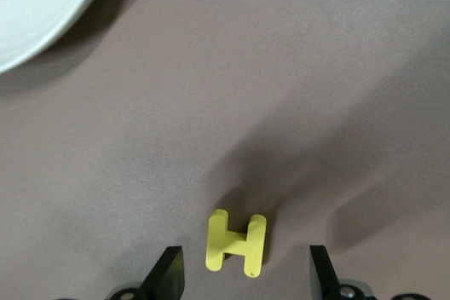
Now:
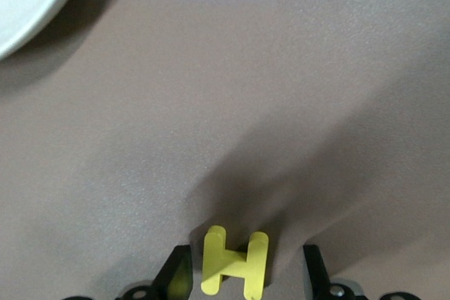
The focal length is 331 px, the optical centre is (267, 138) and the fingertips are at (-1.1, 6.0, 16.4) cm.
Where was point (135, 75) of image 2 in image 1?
[146, 73]
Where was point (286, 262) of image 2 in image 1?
[284, 242]
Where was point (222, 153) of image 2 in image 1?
[225, 144]
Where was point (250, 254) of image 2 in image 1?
[250, 235]
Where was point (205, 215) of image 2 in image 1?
[210, 199]
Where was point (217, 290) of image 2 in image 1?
[220, 266]
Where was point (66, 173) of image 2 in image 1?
[84, 161]
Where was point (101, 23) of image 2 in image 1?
[116, 26]
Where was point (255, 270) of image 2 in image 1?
[254, 249]
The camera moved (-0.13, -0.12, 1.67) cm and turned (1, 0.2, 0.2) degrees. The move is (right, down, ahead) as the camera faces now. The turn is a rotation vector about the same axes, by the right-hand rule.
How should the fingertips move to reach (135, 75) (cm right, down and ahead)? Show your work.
Same point in image 1: (146, 73)
Lens distortion: small, but the shift is too small to rely on once the turn is undone
Depth ≈ 14.9 cm
Right of the camera = (x - centre x) * depth / focal length = (135 - 267) * 14.9 / 331 = -5.9 cm
Down from the camera = (y - centre y) * depth / focal length = (75 - 138) * 14.9 / 331 = -2.8 cm
Offset = (right, down, depth) - fingertips = (-5.9, -2.8, 14.9) - (-1.1, 6.0, 16.4) = (-4.8, -8.8, -1.5) cm
If I closed now, would that point be between the fingertips? no
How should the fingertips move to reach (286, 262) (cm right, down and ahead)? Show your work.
Same point in image 1: (284, 242)
Lens distortion: small
With the camera's turn undone = (284, 242) rotated by (-1, -0.2, -0.2) degrees = (283, 248)
Parallax in y = 248 - 262 = -14 px
Pixels from centre = 248 - 138 = 110 px
Depth = (focal length * move down - pixels from centre * move ahead) / parallax = (331 * (-0.12) - 110 * 1.67) / (-14) = (-39.72 - 183.7) / (-14) = -223.42 / (-14) = 16.0 cm
Right of the camera = (x - centre x) * depth / focal length = (286 - 267) * 16.0 / 331 = 0.9 cm
Down from the camera = (y - centre y) * depth / focal length = (262 - 138) * 16.0 / 331 = 6.0 cm
Offset = (right, down, depth) - fingertips = (0.9, 6.0, 16.0) - (-1.1, 6.0, 16.4) = (2.0, 0.0, -0.4) cm
If I closed now, would that point be between the fingertips? maybe
